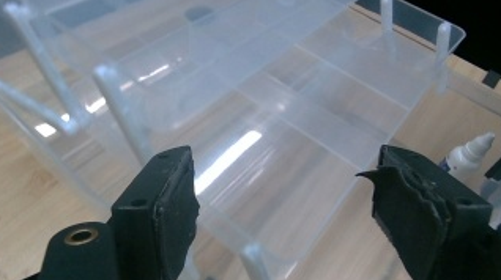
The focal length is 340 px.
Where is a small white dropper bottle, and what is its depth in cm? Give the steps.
Position in the image: (470, 153)
Endpoints: (463, 144), (479, 163)
Apparent size = √((479 - 463)² + (163 - 144)²) = 25 px
True size ≈ 2.4 cm
Distance from the camera = focal length × true size / apparent size = 340 × 2.4 / 25 = 32.6 cm
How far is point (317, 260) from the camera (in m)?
0.31
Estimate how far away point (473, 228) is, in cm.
7.5
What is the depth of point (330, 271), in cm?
30.9
